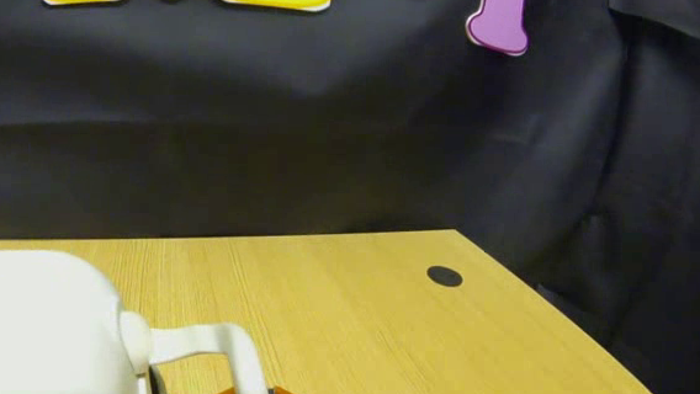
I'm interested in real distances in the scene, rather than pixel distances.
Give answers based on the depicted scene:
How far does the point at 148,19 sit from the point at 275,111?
7.86 inches

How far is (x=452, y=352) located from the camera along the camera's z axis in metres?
0.380

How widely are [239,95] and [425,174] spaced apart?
310mm

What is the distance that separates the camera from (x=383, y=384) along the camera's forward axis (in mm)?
319

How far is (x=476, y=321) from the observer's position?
441mm

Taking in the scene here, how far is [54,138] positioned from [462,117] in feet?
1.852

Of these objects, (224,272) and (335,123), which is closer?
(224,272)

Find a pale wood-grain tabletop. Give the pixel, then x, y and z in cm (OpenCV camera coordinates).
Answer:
(440, 371), at (9.9, 19.2, 35.0)

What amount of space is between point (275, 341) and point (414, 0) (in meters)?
0.509

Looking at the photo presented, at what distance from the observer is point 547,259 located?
79.3cm

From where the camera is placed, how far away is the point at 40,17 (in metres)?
0.295

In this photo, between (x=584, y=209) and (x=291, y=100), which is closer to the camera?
(x=291, y=100)

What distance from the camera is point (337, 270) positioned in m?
0.493

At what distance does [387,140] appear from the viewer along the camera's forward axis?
545 mm

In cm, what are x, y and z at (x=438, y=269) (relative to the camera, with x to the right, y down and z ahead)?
(13.0, 11.4, 54.5)

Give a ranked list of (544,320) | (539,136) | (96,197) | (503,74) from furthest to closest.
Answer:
1. (539,136)
2. (503,74)
3. (544,320)
4. (96,197)

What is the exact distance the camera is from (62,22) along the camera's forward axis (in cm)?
31.1

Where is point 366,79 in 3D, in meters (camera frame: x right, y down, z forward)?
(0.027, -0.173, 0.491)
